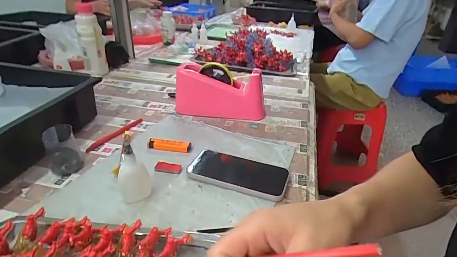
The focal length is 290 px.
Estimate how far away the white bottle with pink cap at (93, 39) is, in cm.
86.1
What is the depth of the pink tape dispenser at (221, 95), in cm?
66.5
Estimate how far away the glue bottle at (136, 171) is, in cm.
41.8
